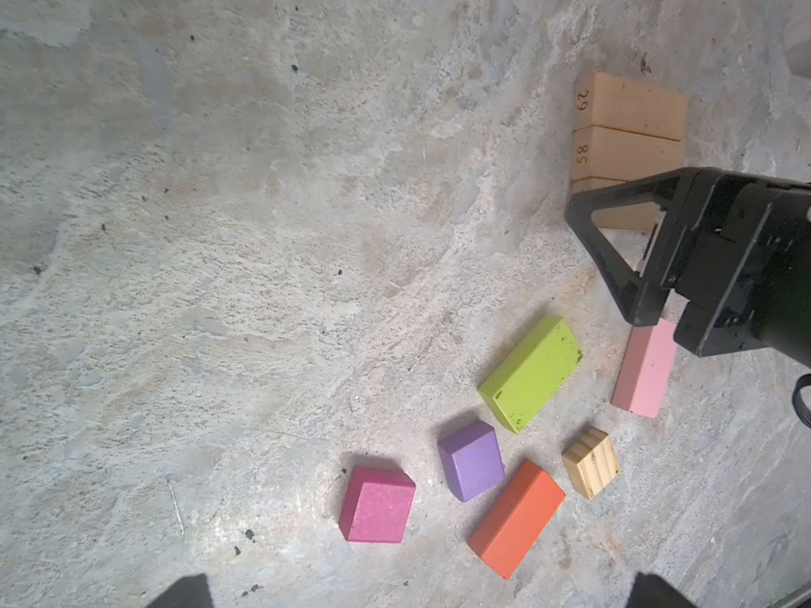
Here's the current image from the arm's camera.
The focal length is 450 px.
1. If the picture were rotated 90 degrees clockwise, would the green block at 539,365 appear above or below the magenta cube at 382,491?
Below.
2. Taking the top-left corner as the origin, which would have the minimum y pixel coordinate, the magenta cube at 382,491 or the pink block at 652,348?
The pink block.
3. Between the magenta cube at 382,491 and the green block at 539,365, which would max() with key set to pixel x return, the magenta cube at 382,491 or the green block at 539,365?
The green block.
